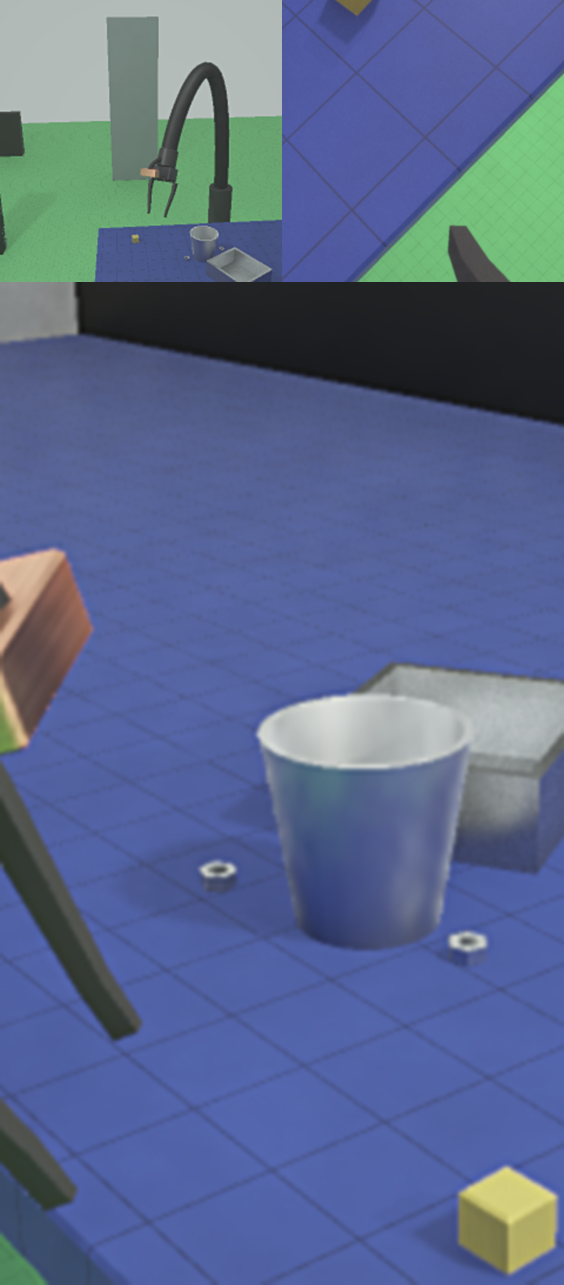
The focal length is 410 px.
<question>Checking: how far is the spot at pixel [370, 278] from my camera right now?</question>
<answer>84.4 centimetres</answer>
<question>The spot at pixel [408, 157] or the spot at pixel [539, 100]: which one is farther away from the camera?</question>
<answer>the spot at pixel [539, 100]</answer>
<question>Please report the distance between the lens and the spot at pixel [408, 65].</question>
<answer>17.9 centimetres</answer>
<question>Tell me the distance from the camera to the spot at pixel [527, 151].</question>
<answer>89.7 centimetres</answer>
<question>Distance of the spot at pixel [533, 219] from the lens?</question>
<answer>86.3 centimetres</answer>
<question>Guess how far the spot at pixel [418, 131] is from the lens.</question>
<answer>17.2 centimetres</answer>
